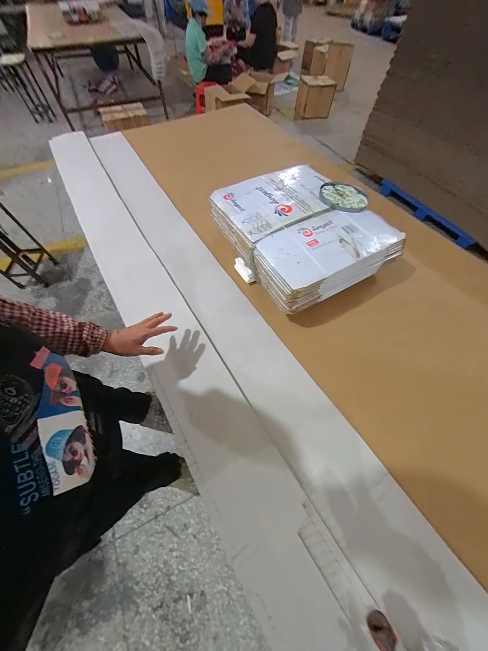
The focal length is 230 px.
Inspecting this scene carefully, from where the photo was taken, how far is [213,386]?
59.6 cm

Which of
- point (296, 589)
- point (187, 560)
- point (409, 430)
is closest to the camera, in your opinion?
point (296, 589)

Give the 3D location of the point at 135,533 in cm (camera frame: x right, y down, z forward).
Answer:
(-49.0, 93.9, 102.9)

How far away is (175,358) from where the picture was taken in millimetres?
632

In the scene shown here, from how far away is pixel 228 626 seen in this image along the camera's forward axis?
897 millimetres

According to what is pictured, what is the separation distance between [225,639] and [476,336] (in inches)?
55.03

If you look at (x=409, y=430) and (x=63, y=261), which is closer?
(x=409, y=430)

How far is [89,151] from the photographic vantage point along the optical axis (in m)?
1.243

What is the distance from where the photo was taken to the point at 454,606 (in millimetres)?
417

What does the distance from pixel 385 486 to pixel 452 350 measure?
1.305 feet

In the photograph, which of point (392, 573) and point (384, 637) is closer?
point (384, 637)

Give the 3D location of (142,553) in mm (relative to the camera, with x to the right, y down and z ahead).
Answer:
(-442, 996, 998)

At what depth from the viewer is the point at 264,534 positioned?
1.486ft

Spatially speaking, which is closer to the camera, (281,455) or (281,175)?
(281,455)

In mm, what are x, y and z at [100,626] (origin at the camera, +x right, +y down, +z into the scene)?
(-557, 1171, 886)

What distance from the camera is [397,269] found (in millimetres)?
863

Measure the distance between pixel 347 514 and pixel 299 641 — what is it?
208mm

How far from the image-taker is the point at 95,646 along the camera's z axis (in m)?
0.868

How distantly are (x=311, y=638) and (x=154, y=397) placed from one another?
3.582 ft

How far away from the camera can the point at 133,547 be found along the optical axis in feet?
3.309

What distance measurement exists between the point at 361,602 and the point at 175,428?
1.559 ft

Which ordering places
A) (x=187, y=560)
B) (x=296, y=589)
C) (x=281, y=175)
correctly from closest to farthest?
(x=296, y=589)
(x=281, y=175)
(x=187, y=560)

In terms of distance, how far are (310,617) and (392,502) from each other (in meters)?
0.258
